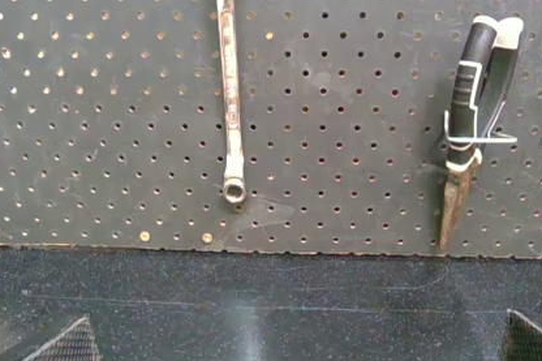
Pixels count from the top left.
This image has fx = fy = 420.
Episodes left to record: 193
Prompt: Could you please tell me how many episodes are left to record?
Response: There are 193 episodes left to record.

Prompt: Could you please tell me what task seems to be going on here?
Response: Picking or hanging tools on a pegboard

Prompt: What's the sideways correction so the jaws line up with the wrench at (228, 80)?
Response: 5.9 cm left

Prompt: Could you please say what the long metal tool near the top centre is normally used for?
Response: Turning nuts and bolts

Prompt: What forward distance along the tool axis separates the fingertips from the pliers at (474, 117)?
Response: 20.5 cm

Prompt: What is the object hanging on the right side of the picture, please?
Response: A pair of pliers

Prompt: So is the pliers at (474, 117) left of the fingers, or right of them?
Response: right

